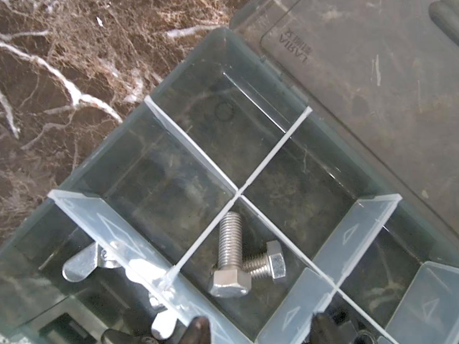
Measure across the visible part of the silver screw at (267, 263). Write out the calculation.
Actual span ~ 2.1 cm
Edges: (260, 254), (280, 279)
Span in pixels = sqrt((280 - 260)**2 + (279 - 254)**2) = 32 px
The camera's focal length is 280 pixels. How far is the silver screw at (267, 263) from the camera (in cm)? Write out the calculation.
Distance = focal length * actual span / span in pixels = 280 * 2.1 / 32 = 18.4 cm
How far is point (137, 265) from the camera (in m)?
0.149
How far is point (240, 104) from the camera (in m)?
0.219
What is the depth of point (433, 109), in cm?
24.3
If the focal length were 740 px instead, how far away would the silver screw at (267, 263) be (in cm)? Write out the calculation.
Distance = focal length * actual span / span in pixels = 740 * 2.1 / 32 = 48.6 cm
